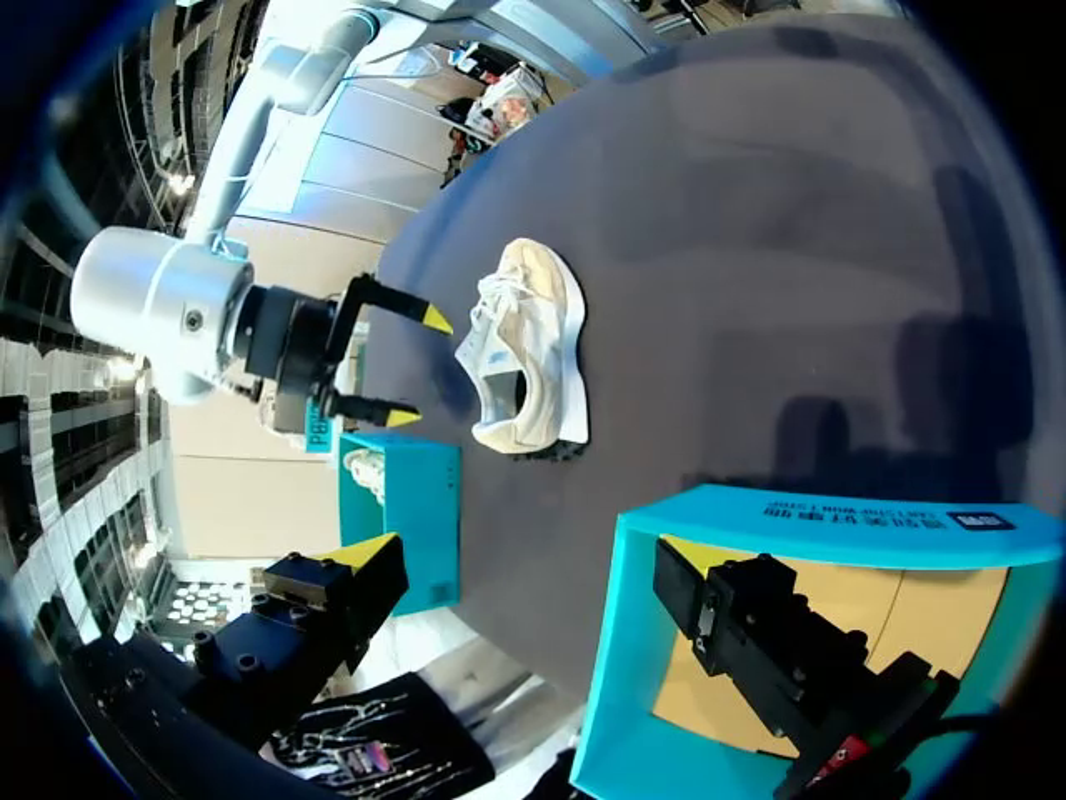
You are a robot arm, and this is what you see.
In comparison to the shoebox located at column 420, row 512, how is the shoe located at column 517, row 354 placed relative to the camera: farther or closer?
closer
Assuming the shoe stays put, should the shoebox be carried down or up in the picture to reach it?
up
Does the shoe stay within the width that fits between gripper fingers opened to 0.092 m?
no
